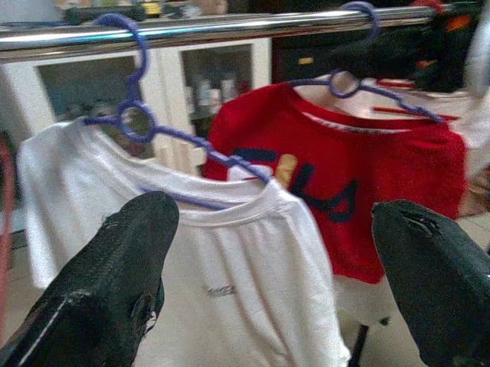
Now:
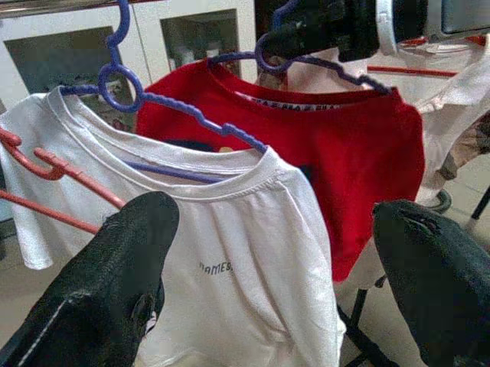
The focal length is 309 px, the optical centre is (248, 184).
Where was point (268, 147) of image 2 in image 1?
[271, 179]
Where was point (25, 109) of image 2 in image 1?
[47, 137]
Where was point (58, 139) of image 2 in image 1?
[75, 165]
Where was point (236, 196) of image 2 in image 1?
[240, 223]
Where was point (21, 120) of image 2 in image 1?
[43, 146]
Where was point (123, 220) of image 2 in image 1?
on the gripper
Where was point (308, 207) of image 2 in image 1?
[309, 236]
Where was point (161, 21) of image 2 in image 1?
[181, 52]
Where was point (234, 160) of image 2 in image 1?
[239, 190]
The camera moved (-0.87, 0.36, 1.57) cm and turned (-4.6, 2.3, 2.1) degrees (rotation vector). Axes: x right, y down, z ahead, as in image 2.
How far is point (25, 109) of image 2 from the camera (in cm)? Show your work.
Same point in image 1: (47, 137)
Lens distortion: small
With the camera's turn undone = (47, 137) rotated by (4.6, -2.3, -2.1) degrees = (24, 118)
Parallax in y = 118 − 109 = 9 px, too small to triangulate
Estimated depth ≈ 30.0 cm
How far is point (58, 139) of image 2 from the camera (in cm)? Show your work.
Same point in image 1: (75, 165)
Lens distortion: small
With the camera's turn undone = (75, 165) rotated by (4.6, -2.3, -2.1) degrees = (56, 146)
Parallax in y = 146 − 139 = 7 px, too small to triangulate
Estimated depth ≈ 30.9 cm
